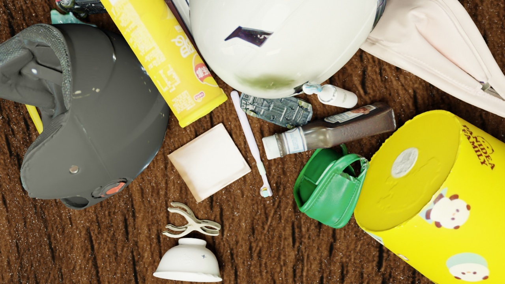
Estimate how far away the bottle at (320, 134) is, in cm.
55.7
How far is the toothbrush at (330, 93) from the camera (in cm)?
48.7
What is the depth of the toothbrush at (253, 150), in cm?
61.4
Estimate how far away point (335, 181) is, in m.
0.52
